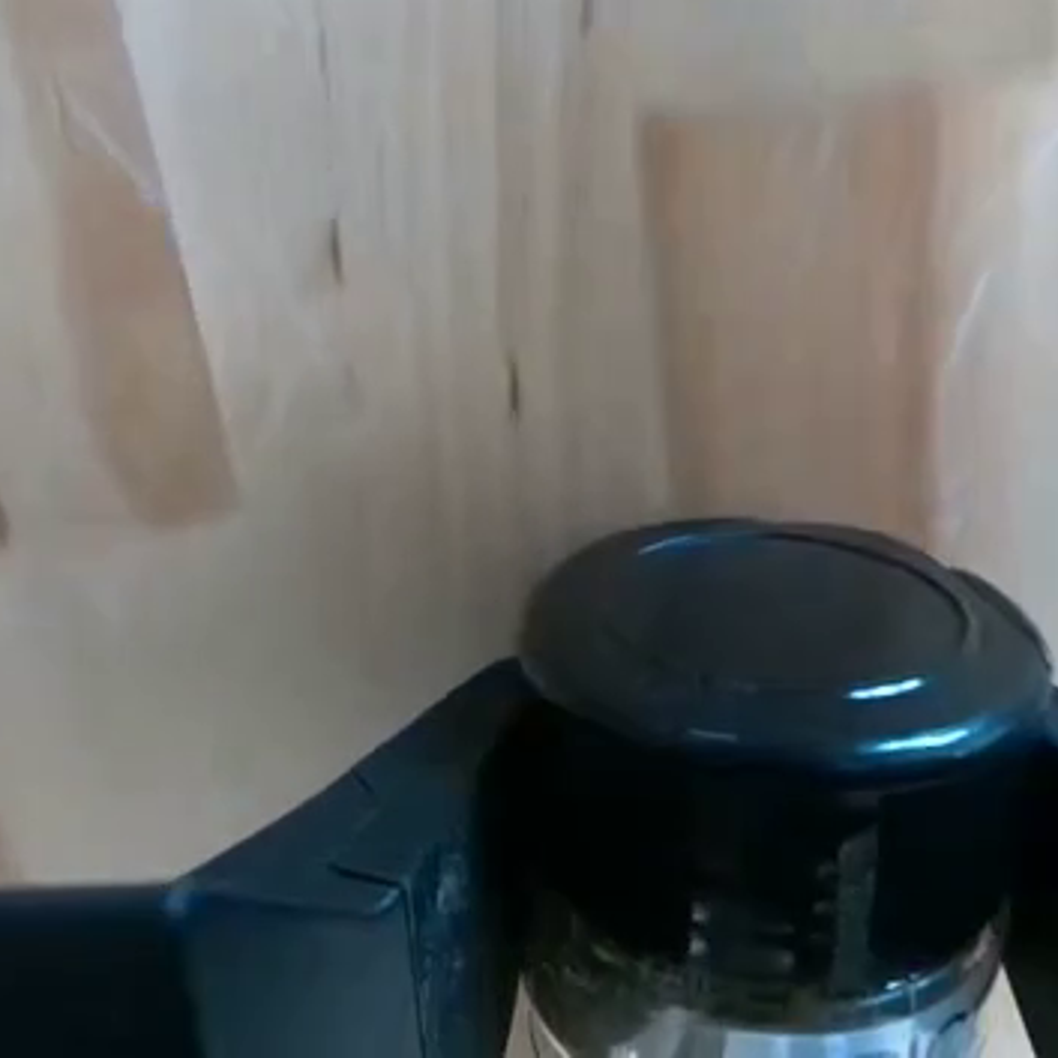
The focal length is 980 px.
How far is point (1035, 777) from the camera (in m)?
0.08
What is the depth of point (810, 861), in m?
0.07
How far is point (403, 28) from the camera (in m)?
0.09
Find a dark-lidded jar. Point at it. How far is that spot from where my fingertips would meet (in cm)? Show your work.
Where the fingertips would meet: pixel (755, 687), depth ≈ 10.9 cm
Dark-lidded jar: pixel (795, 681), depth ≈ 7.8 cm
Forward = object depth − fingertip depth = 7.8 − 10.9 = -3.1 cm
Right of the fingertips ≈ 0.0 cm
Down from the fingertips ≈ -0.6 cm
Total distance = √(forward² + right² + down²) = √((-3.1)² + 0.0² + (-0.6)²) = 3.2 cm
